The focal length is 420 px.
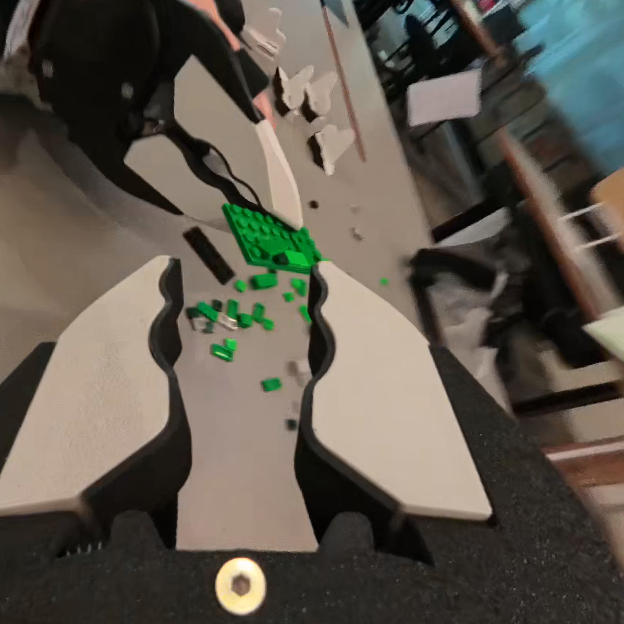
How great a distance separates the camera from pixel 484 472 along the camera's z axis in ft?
0.239

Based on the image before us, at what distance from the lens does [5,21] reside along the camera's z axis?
13.0 cm

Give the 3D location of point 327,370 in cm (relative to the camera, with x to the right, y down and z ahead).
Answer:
(0.2, 1.2, 8.8)

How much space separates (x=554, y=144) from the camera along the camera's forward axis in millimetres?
4486

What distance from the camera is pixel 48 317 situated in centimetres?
20.0

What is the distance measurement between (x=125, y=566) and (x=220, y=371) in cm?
22.9

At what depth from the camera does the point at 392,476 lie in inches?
2.74

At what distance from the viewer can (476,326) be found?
1.800 ft

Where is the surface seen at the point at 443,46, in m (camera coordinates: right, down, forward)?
(0.844, -1.788, 2.940)

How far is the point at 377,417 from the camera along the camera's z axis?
0.259 ft

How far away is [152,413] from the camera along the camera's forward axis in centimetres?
7.2

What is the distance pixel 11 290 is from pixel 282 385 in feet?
0.623

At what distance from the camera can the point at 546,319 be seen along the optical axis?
169.8 centimetres

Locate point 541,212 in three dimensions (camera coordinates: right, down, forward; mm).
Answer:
(854, -386, 1774)
